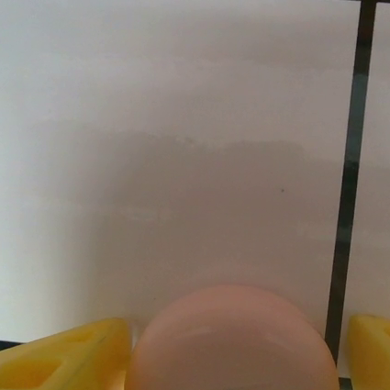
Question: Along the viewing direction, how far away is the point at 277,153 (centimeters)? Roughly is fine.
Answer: The range from the camera to the point at 277,153 is 9cm.

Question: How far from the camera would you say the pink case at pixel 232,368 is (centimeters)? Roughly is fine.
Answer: The estimated depth of the pink case at pixel 232,368 from the camera is 7cm.

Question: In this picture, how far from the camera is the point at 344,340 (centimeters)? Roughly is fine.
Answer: The distance between the lens and the point at 344,340 is 9cm.

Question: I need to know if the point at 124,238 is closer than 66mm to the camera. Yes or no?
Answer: no

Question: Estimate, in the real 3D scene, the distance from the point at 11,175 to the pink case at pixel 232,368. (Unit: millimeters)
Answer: The pink case at pixel 232,368 lies at a distance from the point at 11,175 of about 74mm.

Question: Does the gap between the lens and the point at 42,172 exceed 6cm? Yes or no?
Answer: yes

